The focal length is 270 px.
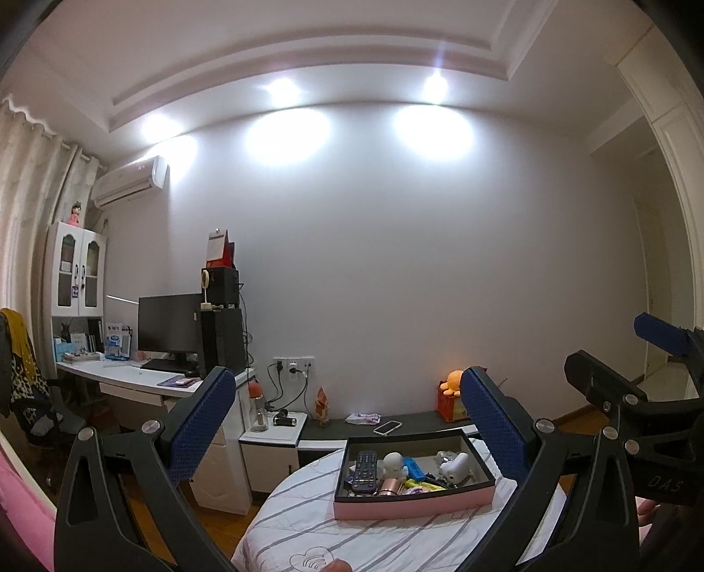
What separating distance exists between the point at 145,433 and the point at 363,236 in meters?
1.550

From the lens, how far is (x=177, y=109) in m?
1.385

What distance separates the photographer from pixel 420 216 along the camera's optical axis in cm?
156.0

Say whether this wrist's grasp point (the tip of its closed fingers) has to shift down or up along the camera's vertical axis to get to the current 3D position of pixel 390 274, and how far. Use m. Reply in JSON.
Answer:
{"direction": "up", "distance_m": 0.124}

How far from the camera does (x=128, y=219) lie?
5.358ft

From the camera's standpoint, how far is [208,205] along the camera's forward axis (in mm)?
1603

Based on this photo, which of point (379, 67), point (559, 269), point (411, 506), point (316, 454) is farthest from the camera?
point (559, 269)

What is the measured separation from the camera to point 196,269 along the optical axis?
1.574 metres

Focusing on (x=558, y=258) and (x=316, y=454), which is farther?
(x=558, y=258)

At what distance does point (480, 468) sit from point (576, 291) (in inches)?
75.03

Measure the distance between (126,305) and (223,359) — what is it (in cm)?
117.0

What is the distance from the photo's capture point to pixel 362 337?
1523 millimetres

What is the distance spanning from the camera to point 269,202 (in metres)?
1.587

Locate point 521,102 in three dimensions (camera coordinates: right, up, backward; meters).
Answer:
(1.376, 1.465, -1.399)

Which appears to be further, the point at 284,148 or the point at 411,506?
the point at 284,148

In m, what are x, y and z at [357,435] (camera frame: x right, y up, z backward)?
(0.062, -0.747, -1.246)

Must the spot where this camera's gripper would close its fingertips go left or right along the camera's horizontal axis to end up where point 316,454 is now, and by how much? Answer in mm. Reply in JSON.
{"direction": "left", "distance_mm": 138}

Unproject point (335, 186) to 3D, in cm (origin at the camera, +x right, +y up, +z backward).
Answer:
(-5.8, 63.2, -158.2)

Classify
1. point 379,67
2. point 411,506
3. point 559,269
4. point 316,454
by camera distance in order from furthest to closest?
point 559,269 > point 379,67 > point 316,454 > point 411,506

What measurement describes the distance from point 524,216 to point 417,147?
89.4cm

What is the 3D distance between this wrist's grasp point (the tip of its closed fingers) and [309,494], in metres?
0.461

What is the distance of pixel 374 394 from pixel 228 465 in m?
0.908

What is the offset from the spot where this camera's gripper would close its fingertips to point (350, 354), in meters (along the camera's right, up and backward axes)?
(0.027, -0.333, -1.388)

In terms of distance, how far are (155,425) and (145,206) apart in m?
2.288

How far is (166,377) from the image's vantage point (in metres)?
1.164

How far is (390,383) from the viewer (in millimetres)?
1503

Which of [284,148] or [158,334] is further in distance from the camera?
[284,148]
